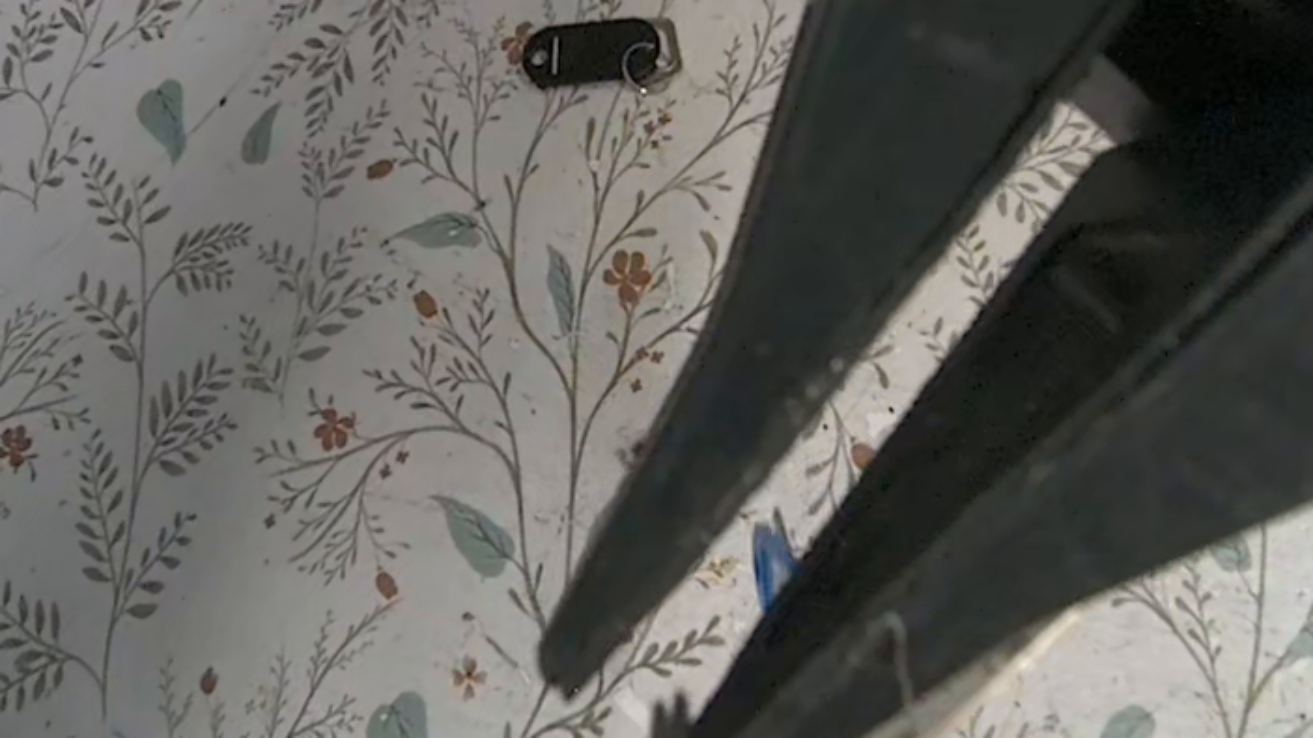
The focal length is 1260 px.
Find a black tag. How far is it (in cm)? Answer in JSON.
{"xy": [583, 55], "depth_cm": 43.3}
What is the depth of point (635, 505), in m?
0.099
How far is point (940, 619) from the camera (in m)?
0.094
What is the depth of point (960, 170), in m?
0.087
